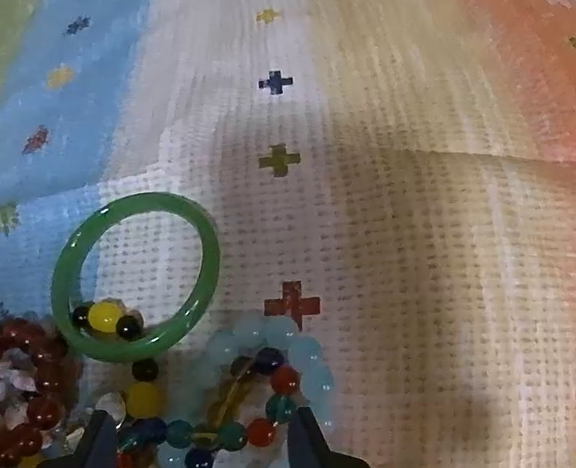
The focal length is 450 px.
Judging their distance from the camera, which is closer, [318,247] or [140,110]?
[318,247]

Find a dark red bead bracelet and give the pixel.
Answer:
(21,383)

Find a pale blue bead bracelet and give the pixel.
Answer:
[269, 414]

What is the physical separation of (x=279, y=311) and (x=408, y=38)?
15.6 cm

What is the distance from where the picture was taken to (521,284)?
0.486 feet

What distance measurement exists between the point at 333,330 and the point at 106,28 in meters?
0.251

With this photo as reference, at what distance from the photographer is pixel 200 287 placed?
0.528 ft

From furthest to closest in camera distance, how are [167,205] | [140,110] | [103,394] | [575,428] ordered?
[140,110] → [167,205] → [103,394] → [575,428]

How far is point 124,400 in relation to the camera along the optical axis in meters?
0.150

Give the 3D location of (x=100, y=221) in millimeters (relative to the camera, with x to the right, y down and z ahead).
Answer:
(-82, -7, 187)

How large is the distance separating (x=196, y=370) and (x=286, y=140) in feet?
0.335

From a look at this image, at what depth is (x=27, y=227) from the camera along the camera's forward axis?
197 mm

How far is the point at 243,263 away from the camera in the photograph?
16.8 cm

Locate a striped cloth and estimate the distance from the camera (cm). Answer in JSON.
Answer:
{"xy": [429, 203], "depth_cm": 16.6}

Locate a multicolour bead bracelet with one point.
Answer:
[202, 434]

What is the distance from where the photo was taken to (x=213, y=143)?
0.644 ft

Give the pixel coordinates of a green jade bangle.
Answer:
(135, 276)

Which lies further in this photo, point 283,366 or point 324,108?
point 324,108

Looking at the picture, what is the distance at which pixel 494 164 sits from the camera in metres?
0.171

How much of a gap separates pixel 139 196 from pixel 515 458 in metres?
0.180

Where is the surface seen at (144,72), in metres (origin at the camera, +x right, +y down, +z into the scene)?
(-0.076, -0.094, 0.234)

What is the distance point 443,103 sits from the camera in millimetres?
189
